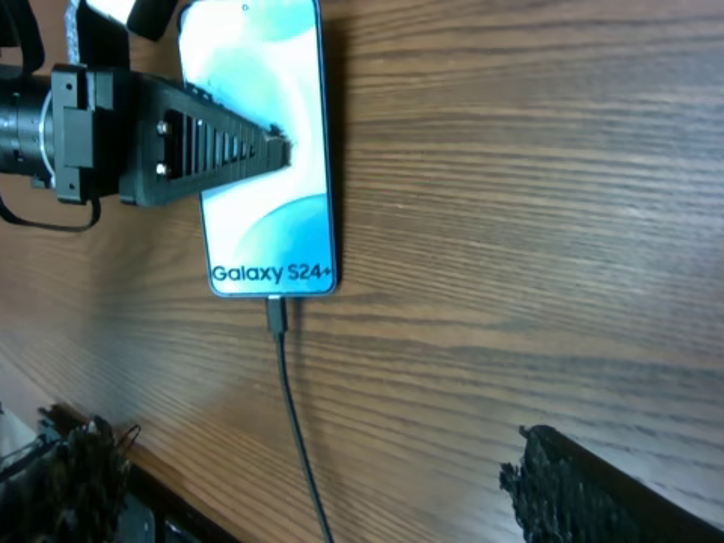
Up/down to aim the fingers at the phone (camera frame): Up.
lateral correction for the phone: Left.
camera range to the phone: 25.5 cm.
